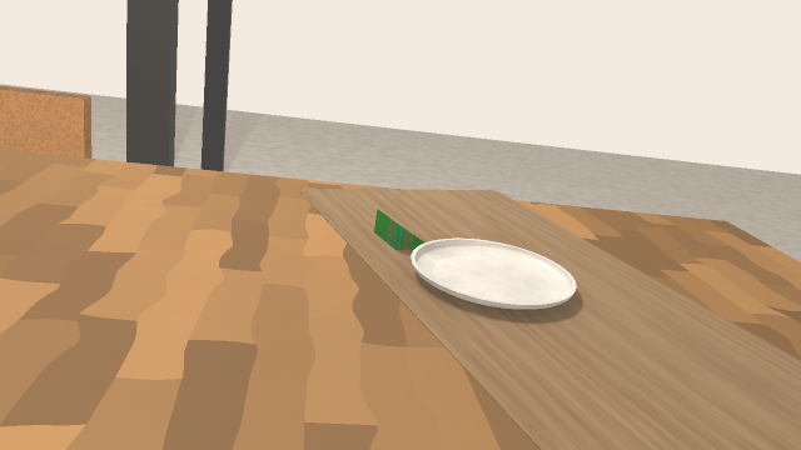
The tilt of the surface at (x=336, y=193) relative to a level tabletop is 1 degree.
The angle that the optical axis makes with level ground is 18 degrees.
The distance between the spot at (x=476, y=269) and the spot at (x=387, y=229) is 10.6 cm.
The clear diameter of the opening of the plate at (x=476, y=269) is 15.1 cm.
